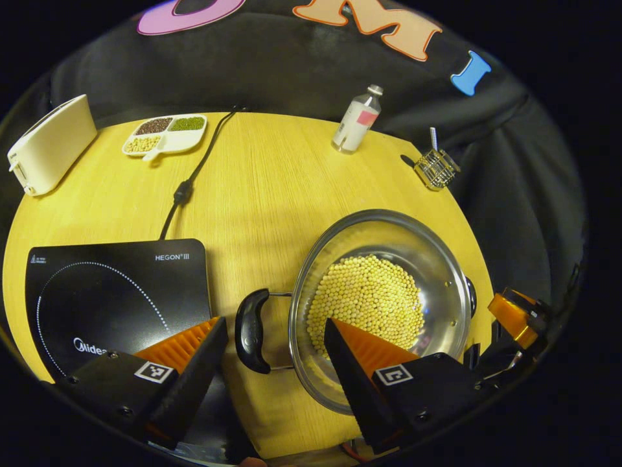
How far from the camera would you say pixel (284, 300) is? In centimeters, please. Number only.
22.2
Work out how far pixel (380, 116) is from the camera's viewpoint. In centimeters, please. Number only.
49.4
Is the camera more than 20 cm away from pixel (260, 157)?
Yes
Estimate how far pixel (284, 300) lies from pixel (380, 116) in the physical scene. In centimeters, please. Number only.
59.5
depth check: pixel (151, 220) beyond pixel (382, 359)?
Yes
